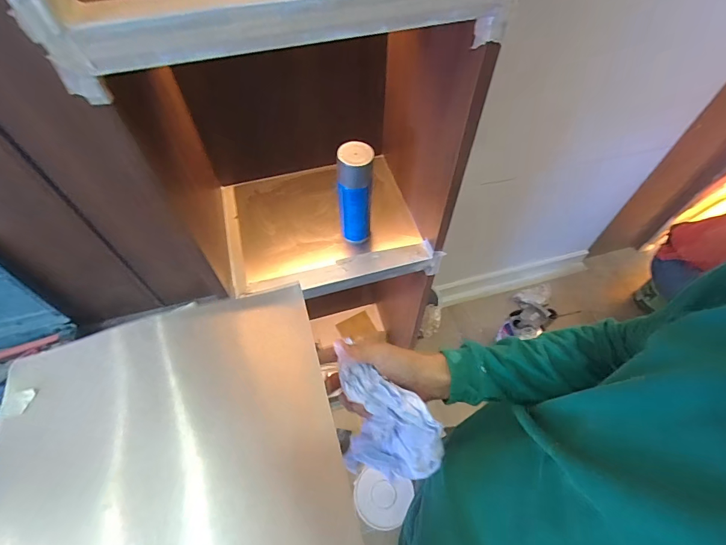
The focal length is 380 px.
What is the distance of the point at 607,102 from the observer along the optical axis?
109.7cm

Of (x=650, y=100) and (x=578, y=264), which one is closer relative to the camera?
(x=650, y=100)

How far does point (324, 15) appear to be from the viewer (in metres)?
0.35

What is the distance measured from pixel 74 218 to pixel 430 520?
92.8 cm

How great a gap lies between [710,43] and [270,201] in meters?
1.25

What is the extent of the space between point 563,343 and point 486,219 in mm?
1012

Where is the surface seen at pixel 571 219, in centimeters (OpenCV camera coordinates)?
(87.5, -22.0, 158.2)

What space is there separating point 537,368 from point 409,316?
3.585ft

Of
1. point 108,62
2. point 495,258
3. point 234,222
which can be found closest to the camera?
point 108,62

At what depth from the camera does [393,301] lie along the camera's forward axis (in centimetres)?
151.3

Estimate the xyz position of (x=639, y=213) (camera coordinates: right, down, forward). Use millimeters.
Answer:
(1295, -275, 1774)

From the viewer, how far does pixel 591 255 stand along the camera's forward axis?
1860 millimetres

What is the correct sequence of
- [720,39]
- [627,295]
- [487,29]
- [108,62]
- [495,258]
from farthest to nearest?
[627,295] → [495,258] → [720,39] → [487,29] → [108,62]

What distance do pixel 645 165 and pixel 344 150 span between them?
4.491ft

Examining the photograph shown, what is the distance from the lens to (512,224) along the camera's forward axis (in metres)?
1.47

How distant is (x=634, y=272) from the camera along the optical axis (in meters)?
1.84

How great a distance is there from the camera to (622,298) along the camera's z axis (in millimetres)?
1765

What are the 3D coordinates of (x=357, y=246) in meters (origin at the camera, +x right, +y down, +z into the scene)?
(-0.011, -0.054, 0.796)

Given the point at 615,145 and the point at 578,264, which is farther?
the point at 578,264

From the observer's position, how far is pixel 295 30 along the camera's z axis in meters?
0.36

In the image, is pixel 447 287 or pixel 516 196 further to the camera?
pixel 447 287

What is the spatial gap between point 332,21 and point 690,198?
6.550ft

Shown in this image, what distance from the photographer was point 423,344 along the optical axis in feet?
5.05
